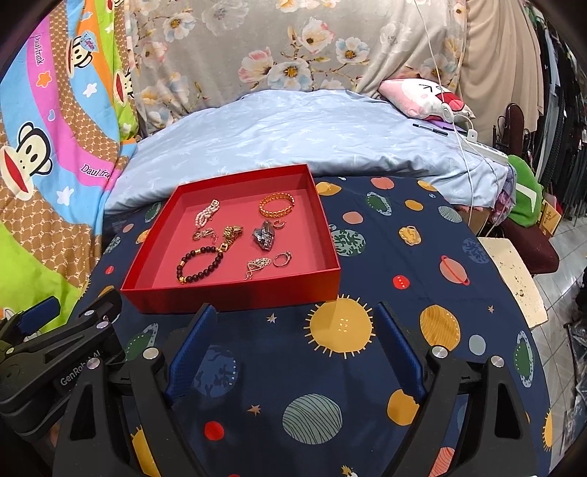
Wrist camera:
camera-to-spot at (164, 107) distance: 35.1 inches.
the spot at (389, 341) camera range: 3.7 inches.
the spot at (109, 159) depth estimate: 19.3 inches.
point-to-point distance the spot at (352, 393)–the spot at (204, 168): 18.6 inches.
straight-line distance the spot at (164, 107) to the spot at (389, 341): 52.8 inches.
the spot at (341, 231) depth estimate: 12.2 inches.
